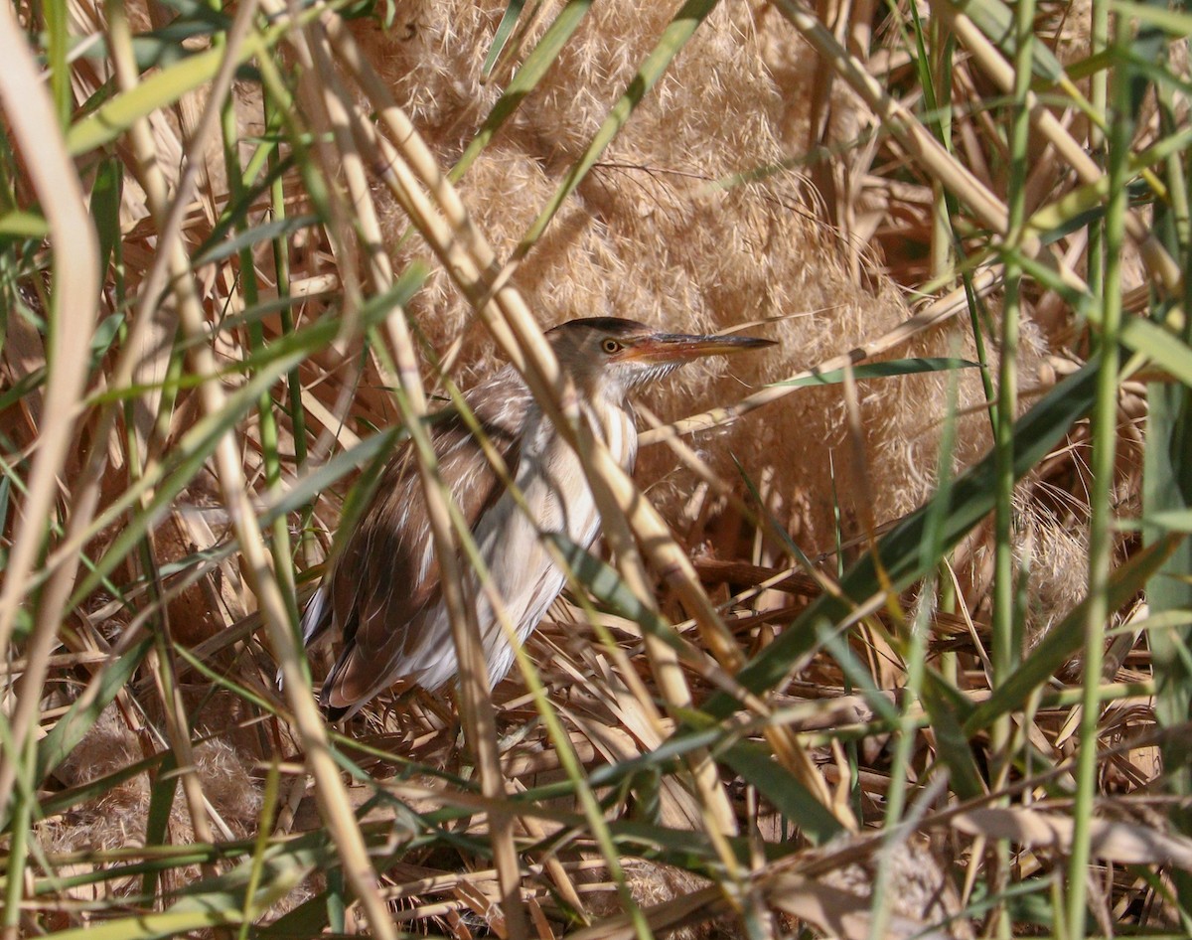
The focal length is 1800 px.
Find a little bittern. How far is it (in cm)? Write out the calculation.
Position in the image: (502, 533)
Opposite edges: (320, 701), (656, 332)
Span in pixels = √((656 − 320)² + (701 − 332)²) = 499 px
Actual span ≈ 15.5 cm
Depth = focal length × actual span / span in pixels = 1800 × 15.5 / 499 = 55.9 cm
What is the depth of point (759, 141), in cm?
52.5
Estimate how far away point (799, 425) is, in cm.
53.8
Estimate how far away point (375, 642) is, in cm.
54.0
